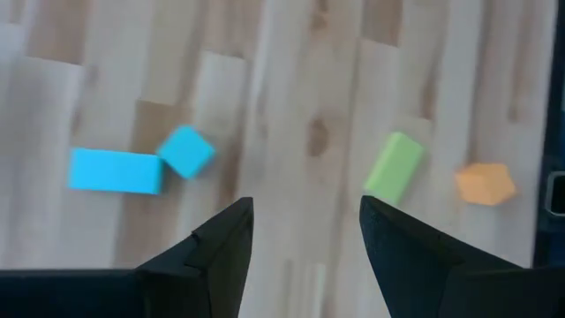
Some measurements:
> Suppose the camera were aimed squarely at the orange block @ 485,184. Which way, left or right, should it pan to center the teal bar?
left
> If the teal cube @ 188,151 were stacked directly on top of the green block @ 394,166, which way would the teal cube @ 188,151 have to shift sideways in the image: right or left?
right
> Is the teal bar's center x pixel coordinate less than the green block @ 394,166's?
yes
